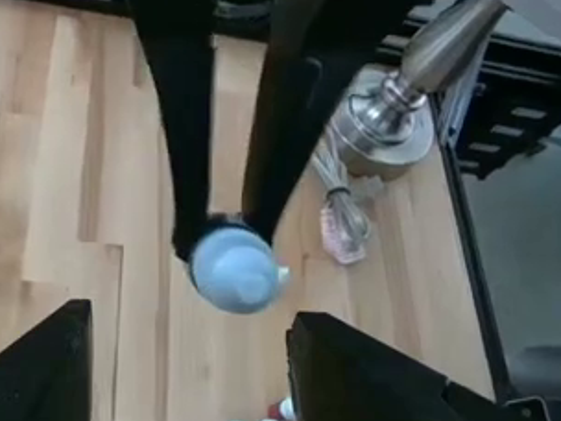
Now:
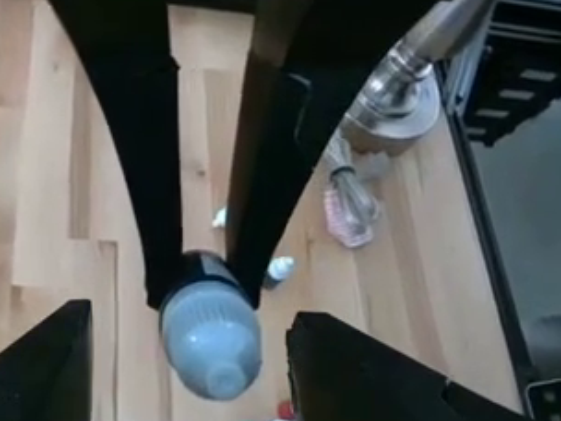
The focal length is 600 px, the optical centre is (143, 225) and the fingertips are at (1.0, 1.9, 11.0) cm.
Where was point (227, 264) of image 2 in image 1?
[246, 221]
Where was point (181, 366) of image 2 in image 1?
[210, 290]
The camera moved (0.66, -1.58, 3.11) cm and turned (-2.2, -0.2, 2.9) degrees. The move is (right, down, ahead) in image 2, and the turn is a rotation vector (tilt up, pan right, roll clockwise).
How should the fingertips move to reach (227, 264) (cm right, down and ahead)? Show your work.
Match in image 1: (246, 221)
Lens distortion: small
Without the rotation = (246, 221) rotated by (2.2, 0.2, -2.9) degrees = (247, 193)
Disparity in y = 193 - 264 = -71 px
Pixels from centre = 193 - 225 = -32 px
Depth = (focal length * move down - pixels from centre * move ahead) / disparity = (600 * (-1.58) - (-32) * 3.11) / (-71) = (-948 - (-99.52)) / (-71) = -848.48 / (-71) = 12.0 cm
Right of the camera = (x - centre x) * depth / focal length = (227 - 143) * 12.0 / 600 = 1.7 cm
Down from the camera = (y - centre y) * depth / focal length = (264 - 225) * 12.0 / 600 = 0.8 cm
From the fingertips = (right, down, depth) - fingertips = (1.7, 0.8, 12.0) - (1.0, 1.9, 11.0) = (0.7, -1.1, 1.0) cm
If I closed now, would that point be between the fingertips? maybe
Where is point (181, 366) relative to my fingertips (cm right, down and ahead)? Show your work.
Match in image 1: (210, 290)
Lens distortion: small
Without the rotation = (210, 290) rotated by (2.2, 0.2, -2.9) degrees = (215, 263)
Disparity in y = 263 - 366 = -103 px
Pixels from centre = 263 - 225 = 38 px
Depth = (focal length * move down - pixels from centre * move ahead) / disparity = (600 * (-1.58) - 38 * 3.11) / (-103) = (-948 - 118.18) / (-103) = -1066.18 / (-103) = 10.4 cm
Right of the camera = (x - centre x) * depth / focal length = (181 - 143) * 10.4 / 600 = 0.7 cm
Down from the camera = (y - centre y) * depth / focal length = (366 - 225) * 10.4 / 600 = 2.4 cm
From the fingertips = (right, down, depth) - fingertips = (0.7, 2.4, 10.4) - (1.0, 1.9, 11.0) = (-0.3, 0.5, -0.6) cm
If I closed now, would that point be between the fingertips? yes
